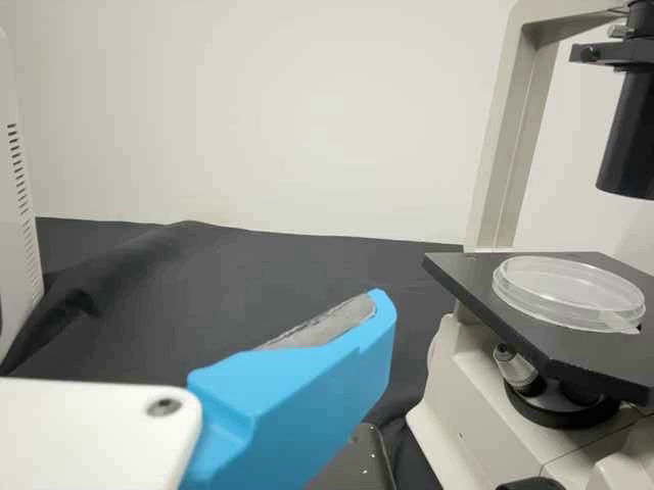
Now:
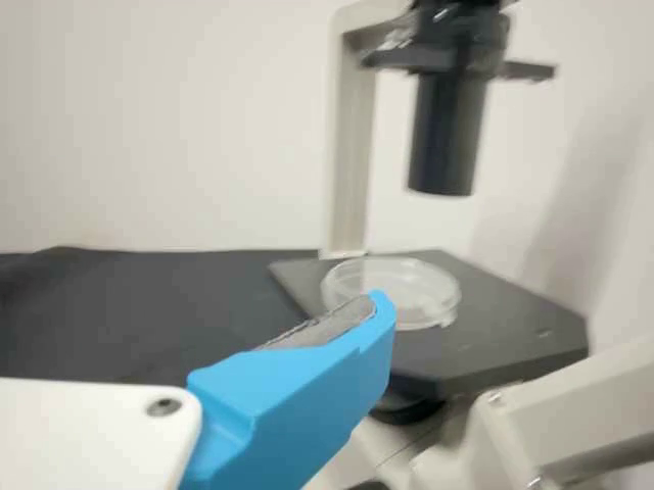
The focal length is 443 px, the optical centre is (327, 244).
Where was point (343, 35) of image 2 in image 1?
[523, 26]
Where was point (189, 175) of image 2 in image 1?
[307, 163]
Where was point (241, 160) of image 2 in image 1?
[357, 151]
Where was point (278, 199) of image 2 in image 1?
[389, 191]
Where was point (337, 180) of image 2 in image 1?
[493, 176]
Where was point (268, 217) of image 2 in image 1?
[377, 209]
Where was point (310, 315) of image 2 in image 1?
[486, 308]
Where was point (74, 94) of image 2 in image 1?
[213, 83]
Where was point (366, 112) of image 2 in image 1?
[533, 109]
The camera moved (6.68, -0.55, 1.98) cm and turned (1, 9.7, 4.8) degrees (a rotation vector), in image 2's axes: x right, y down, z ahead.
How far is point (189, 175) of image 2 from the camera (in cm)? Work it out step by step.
In image 1: (307, 163)
Lens distortion: small
Corrected for the turn = (307, 163) rotated by (-1, -9.7, -4.8) degrees = (224, 174)
Parallax in x = 224 - 189 = 35 px
Pixels from centre = 224 - 327 = -103 px
Depth = (focal length · move right - pixels from centre · move ahead) / parallax = (443 · 6.68 - (-103) · 1.98) / 35 = (2959.24 - (-203.94)) / 35 = 3163.18 / 35 = 90.4 cm
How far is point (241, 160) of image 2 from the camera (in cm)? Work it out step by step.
In image 1: (357, 151)
Lens distortion: small
Corrected for the turn = (357, 151) rotated by (-1, -9.7, -4.8) degrees = (274, 160)
Parallax in x = 274 - 241 = 33 px
Pixels from centre = 274 - 327 = -53 px
Depth = (focal length · move right - pixels from centre · move ahead) / parallax = (443 · 6.68 - (-53) · 1.98) / 33 = (2959.24 - (-104.94)) / 33 = 3064.18 / 33 = 92.9 cm
